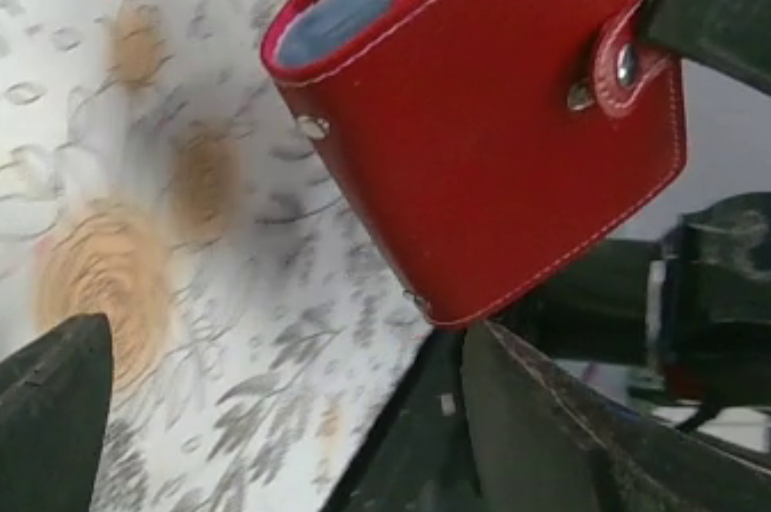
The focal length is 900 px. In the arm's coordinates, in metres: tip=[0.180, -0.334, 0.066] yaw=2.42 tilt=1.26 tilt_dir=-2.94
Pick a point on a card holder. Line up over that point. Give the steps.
Card holder: pixel (467, 81)
Going straight down, the gripper lands at: (57, 322)
Error right in the picture ~ 0.037 m
Error up in the picture ~ 0.047 m
Picture right, in the arm's axes = (cos(yaw), sin(yaw)) = (cos(2.42), sin(2.42)) = (-0.751, 0.661)
Picture up, in the arm's axes = (-sin(yaw), cos(yaw)) = (-0.661, -0.751)
Move = error right * picture right + error up * picture up = 0.037 * (-0.751, 0.661) + 0.047 * (-0.661, -0.751) = (-0.059, -0.011) m
Goal = tip + move = (0.180, -0.334) + (-0.059, -0.011) = (0.121, -0.345) m
Length of the move = sqrt((-0.059)**2 + (-0.011)**2) = 0.060 m
Lined up before moving (within 0.02 m)? 0.060 >= 0.02, so no
